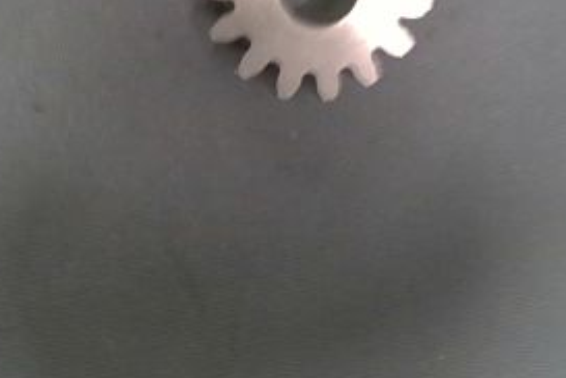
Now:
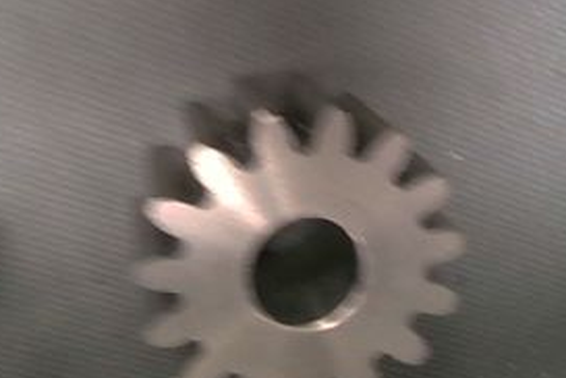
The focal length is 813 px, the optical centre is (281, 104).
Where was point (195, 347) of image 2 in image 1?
[244, 46]
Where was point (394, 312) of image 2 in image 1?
[384, 12]
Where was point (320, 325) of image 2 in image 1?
[336, 23]
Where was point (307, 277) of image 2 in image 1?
[321, 9]
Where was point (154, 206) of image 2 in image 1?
out of view
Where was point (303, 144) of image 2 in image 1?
out of view
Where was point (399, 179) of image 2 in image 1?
out of view
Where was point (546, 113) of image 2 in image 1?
out of view
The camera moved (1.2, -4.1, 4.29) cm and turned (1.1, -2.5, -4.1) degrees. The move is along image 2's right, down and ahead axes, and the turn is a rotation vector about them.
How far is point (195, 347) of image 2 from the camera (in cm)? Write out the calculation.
Match in image 1: (244, 46)
Lens distortion: small
With the camera's turn undone = (244, 46) rotated by (-1.1, 2.5, 4.1) degrees = (283, 60)
Shift in y = 60 - 347 = -287 px
Pixels from centre = 60 - 104 = -44 px
Depth = (focal length × move down - pixels from centre × move ahead) / shift = (813 × (-4.1) - (-44) × 4.29) / (-287) = (-3333.3 - (-188.76)) / (-287) = -3144.54 / (-287) = 11.0 cm
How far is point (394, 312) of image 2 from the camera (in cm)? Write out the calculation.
Match in image 1: (384, 12)
Lens distortion: small
With the camera's turn undone = (384, 12) rotated by (-1.1, 2.5, 4.1) degrees = (426, 36)
Shift in y = 36 - 312 = -276 px
Pixels from centre = 36 - 104 = -68 px
Depth = (focal length × move down - pixels from centre × move ahead) / shift = (813 × (-4.1) - (-68) × 4.29) / (-276) = (-3333.3 - (-291.72)) / (-276) = -3041.58 / (-276) = 11.0 cm
